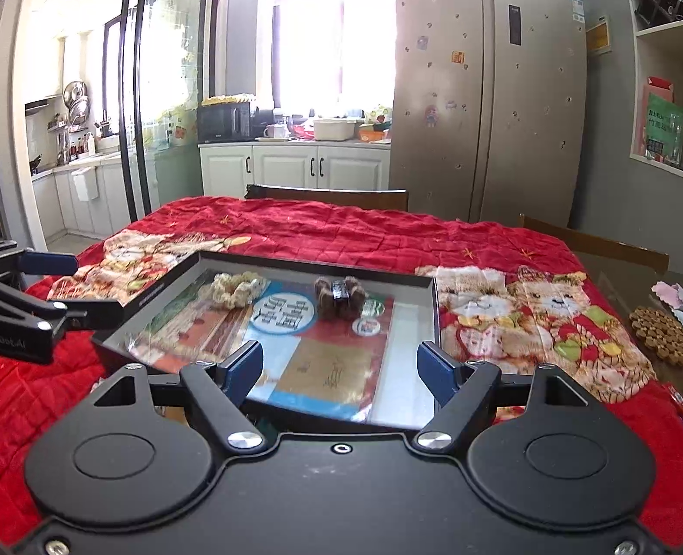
is the surface at (548, 160) nearer to camera compared to the surface at (109, 56)
Answer:
Yes
Taking depth into account, what's the distance between the surface at (475, 229) and the surface at (109, 56)? (in metres) Roughly is fine.
Answer:
Around 4.0 m
Under 0.3 m from the camera, the surface at (475, 229)?
Answer:
No
Which is nearer in depth, the surface at (495, 153) or the surface at (275, 84)?
Answer:
The surface at (495, 153)
